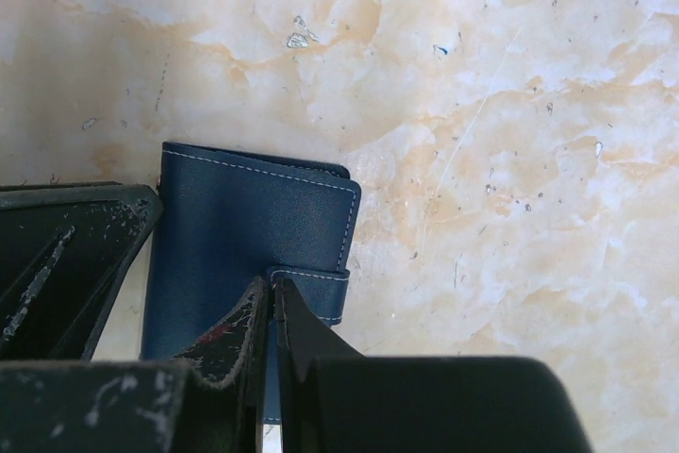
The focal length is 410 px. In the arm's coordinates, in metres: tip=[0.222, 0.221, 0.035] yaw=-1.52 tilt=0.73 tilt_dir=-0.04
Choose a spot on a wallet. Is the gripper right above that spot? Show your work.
Wallet: pixel (258, 219)
Spot straight below the gripper: (270, 269)
Error right in the picture ≈ -0.005 m
Error up in the picture ≈ 0.022 m
Picture right, in the arm's axes = (cos(yaw), sin(yaw)) = (cos(-1.52), sin(-1.52)) = (0.051, -0.999)
Picture up, in the arm's axes = (-sin(yaw), cos(yaw)) = (0.999, 0.051)
Move = error right × picture right + error up × picture up = -0.005 × (0.051, -0.999) + 0.022 × (0.999, 0.051) = (0.022, 0.006) m
Goal = tip + move = (0.222, 0.221) + (0.022, 0.006) = (0.244, 0.227) m
Distance to move = √(0.022² + 0.006²) = 0.023 m
Lined up (within 0.02 m)? 0.023 ≥ 0.02, so no
